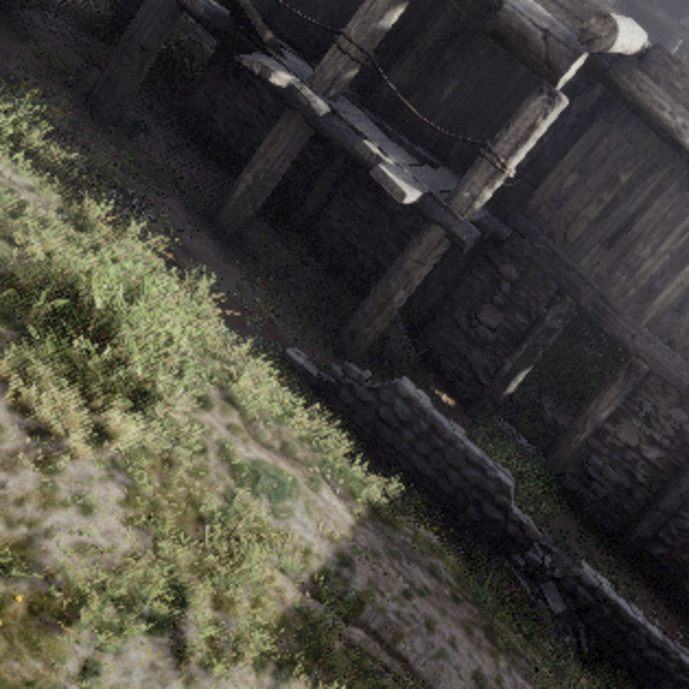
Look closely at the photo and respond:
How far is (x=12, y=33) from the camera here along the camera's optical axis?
35.2ft

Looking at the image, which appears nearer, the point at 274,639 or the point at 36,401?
the point at 274,639

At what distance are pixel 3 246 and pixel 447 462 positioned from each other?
188 inches

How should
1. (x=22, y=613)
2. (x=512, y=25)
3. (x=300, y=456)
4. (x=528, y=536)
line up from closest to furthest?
(x=22, y=613) < (x=300, y=456) < (x=528, y=536) < (x=512, y=25)

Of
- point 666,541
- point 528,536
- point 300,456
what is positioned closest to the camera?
point 300,456

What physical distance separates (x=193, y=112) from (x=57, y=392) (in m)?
8.11

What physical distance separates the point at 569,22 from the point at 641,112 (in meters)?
1.59

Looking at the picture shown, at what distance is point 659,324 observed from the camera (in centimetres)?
1006

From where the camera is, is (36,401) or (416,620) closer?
(36,401)

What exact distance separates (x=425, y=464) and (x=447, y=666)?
2.64 metres

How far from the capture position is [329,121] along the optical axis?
9243 mm

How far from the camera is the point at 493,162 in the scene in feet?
27.8

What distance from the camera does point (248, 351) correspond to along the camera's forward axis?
25.7 ft

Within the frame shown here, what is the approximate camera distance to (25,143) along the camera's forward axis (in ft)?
27.2

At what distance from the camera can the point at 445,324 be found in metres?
11.3

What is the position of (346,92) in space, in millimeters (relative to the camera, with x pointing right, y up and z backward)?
(117, 3471, -10465)

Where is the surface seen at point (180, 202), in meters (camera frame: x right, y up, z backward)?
(-2.11, 1.82, -10.03)

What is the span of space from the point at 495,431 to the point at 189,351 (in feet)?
18.1

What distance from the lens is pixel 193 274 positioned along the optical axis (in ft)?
27.1

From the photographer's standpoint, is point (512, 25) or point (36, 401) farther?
point (512, 25)

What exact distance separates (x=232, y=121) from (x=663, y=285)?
23.9 ft

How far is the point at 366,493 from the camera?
7044 mm

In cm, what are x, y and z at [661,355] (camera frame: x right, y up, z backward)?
(479, -19, -1004)
